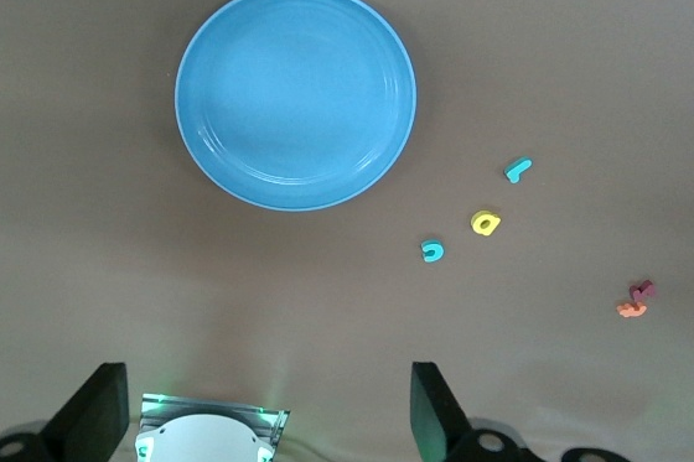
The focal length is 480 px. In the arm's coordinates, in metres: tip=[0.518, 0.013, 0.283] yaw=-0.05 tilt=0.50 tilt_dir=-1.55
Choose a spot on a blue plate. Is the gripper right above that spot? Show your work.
Blue plate: at (295, 81)
Where the gripper would land: (272, 78)
Error right in the image ~ 0.019 m
Error up in the image ~ -0.003 m
Image right, in the arm's axes = (cos(yaw), sin(yaw)) = (cos(-0.05), sin(-0.05)) = (0.999, -0.050)
Image up, in the arm's axes = (-sin(yaw), cos(yaw)) = (0.050, 0.999)
Move = error right * image right + error up * image up = 0.019 * (0.999, -0.050) + (-0.003) * (0.050, 0.999) = (0.019, -0.004) m
Target = tip + move = (0.518, 0.013) + (0.019, -0.004) = (0.537, 0.009) m
Distance to move = sqrt(0.019**2 + (-0.004)**2) = 0.019 m
Lined up (within 0.02 m)? 0.019 < 0.02, so yes
